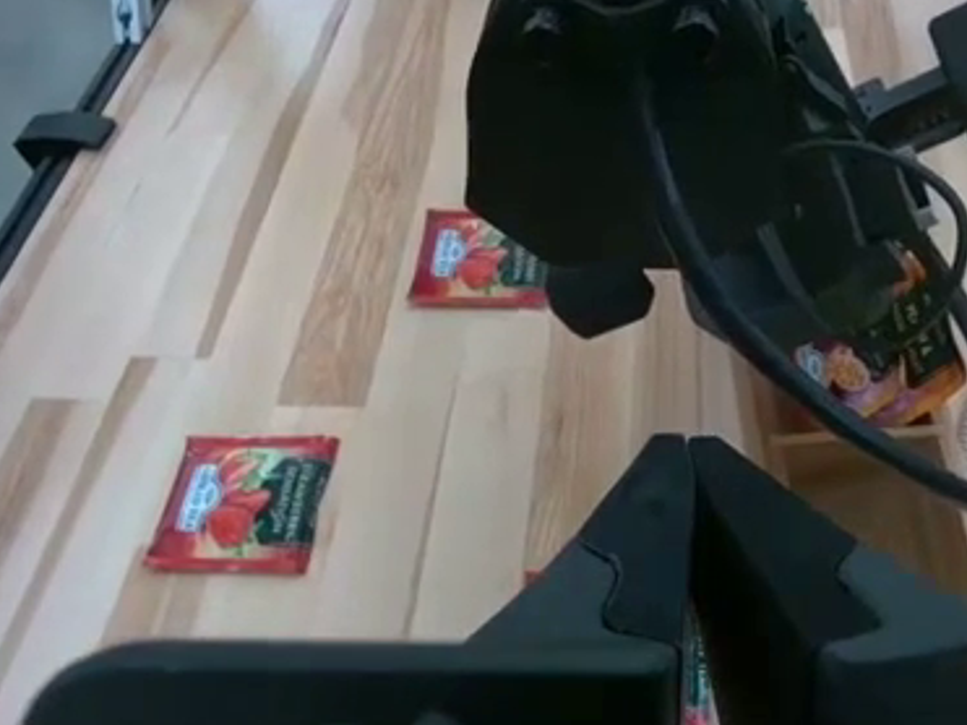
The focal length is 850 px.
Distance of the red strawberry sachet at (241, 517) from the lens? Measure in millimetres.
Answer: about 382 millimetres
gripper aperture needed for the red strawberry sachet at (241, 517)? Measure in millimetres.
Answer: about 71 millimetres
